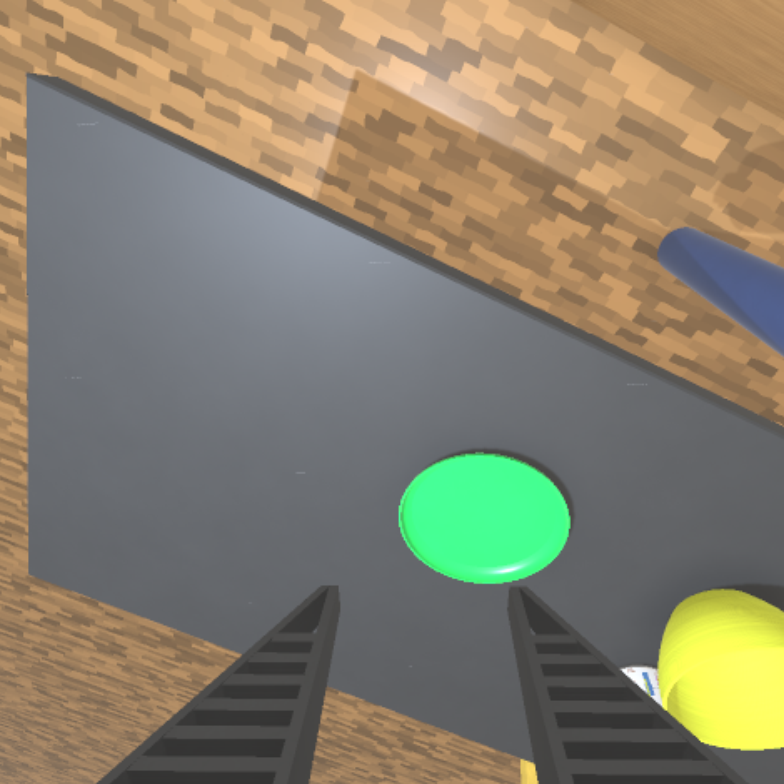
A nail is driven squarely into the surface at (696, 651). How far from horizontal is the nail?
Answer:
6 deg
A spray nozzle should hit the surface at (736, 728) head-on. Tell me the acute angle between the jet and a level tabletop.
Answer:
10 deg
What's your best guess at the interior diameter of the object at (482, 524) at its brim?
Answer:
14.6 centimeters
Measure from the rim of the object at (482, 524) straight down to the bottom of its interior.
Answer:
1.1 centimeters
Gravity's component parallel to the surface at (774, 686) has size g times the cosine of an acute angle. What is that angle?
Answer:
22 deg
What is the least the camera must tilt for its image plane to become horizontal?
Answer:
30 deg
